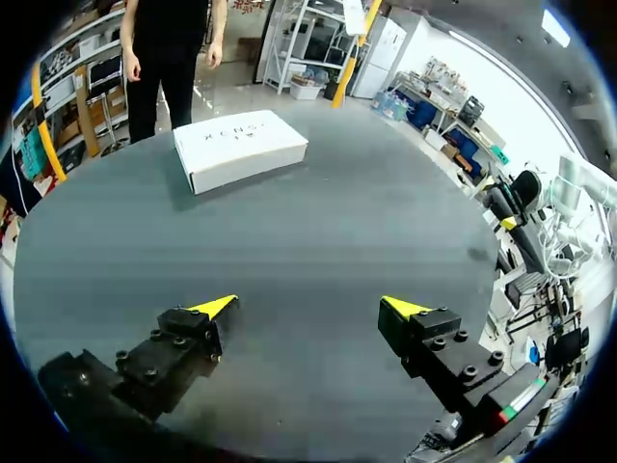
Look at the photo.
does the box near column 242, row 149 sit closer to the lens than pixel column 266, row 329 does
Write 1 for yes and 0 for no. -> 0
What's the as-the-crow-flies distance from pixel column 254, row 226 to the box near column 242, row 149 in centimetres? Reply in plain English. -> Looks like 11.5 cm.
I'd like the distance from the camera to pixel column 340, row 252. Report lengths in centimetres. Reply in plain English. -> 25.9 cm from the camera.
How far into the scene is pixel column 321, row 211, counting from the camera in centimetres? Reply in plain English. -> About 29.3 cm from the camera.
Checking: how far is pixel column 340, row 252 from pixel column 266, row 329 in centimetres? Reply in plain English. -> My estimate is 13.3 cm.
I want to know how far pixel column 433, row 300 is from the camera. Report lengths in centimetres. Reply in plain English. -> The depth is 25.1 cm.
